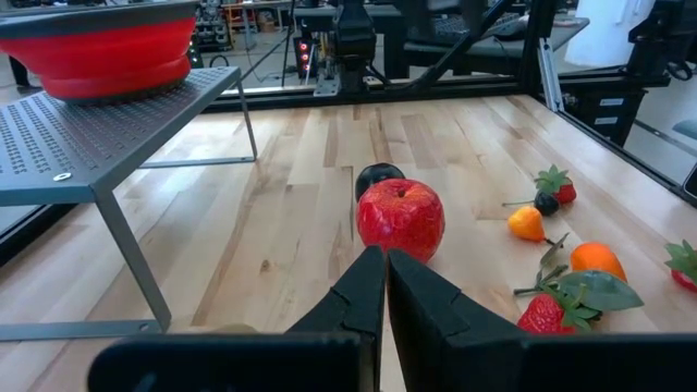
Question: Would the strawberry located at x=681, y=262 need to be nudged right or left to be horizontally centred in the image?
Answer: left

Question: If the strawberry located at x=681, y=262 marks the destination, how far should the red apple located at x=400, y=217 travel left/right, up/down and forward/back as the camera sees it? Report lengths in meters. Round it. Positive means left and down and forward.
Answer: [-0.24, 0.04, 0.00]

